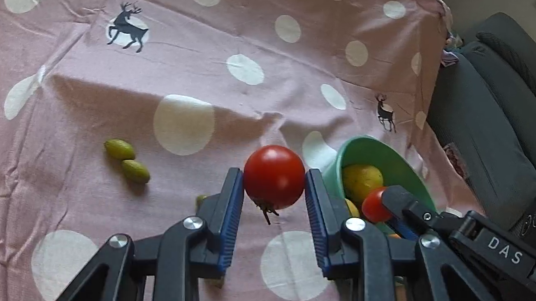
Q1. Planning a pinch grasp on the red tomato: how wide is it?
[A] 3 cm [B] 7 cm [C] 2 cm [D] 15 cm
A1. A

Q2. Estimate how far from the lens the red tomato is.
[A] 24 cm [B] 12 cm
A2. B

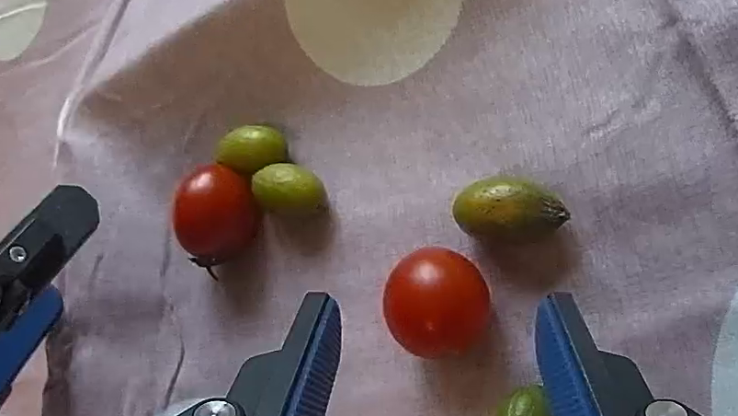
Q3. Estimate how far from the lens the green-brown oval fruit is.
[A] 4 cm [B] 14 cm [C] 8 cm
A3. B

